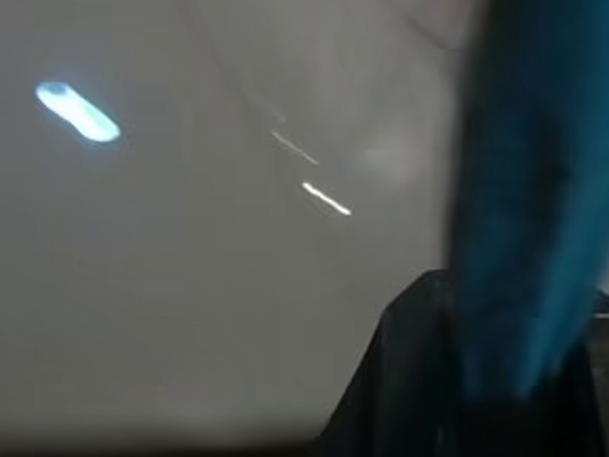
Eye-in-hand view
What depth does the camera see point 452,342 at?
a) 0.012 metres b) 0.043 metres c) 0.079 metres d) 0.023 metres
c
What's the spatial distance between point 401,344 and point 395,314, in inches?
0.2 inches
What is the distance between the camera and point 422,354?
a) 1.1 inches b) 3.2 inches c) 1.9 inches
b
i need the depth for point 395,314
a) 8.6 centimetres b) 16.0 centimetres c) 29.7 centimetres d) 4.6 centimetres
a
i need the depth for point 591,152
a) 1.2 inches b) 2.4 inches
b
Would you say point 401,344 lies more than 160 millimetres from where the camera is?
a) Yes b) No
b
